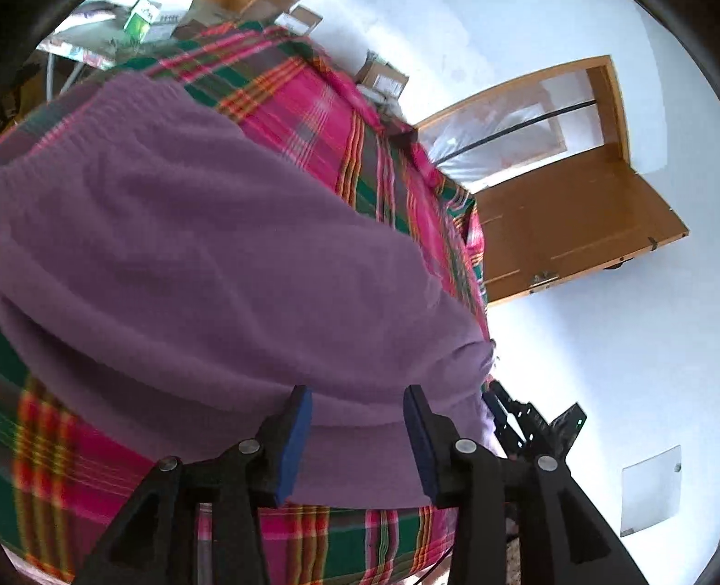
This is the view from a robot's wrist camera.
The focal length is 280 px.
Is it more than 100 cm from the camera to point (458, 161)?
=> yep
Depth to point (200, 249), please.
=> 11.8 cm
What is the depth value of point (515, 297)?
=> 132.2 cm
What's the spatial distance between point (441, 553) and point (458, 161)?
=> 212.7 cm
